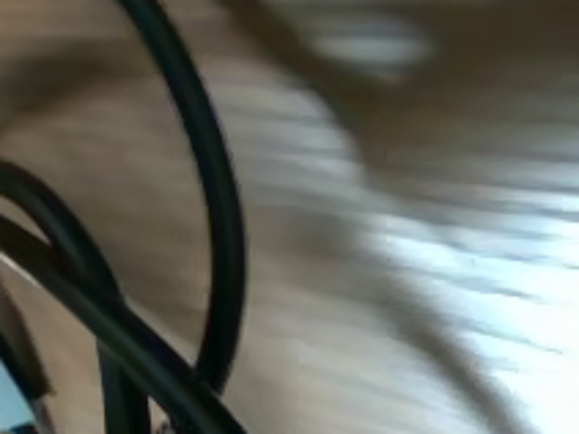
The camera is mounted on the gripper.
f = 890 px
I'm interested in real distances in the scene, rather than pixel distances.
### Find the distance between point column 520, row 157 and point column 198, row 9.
4.1cm

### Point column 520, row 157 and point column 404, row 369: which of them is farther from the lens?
point column 404, row 369

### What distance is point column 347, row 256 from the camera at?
11.9cm

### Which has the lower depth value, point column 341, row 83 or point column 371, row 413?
point column 341, row 83

